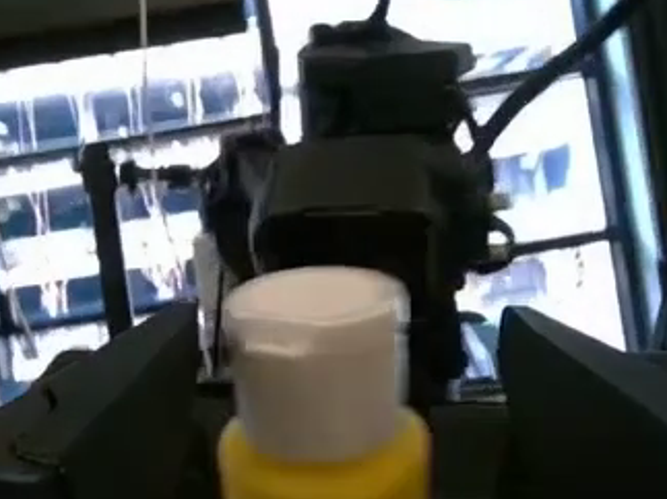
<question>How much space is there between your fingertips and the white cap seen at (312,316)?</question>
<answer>1.6 centimeters</answer>
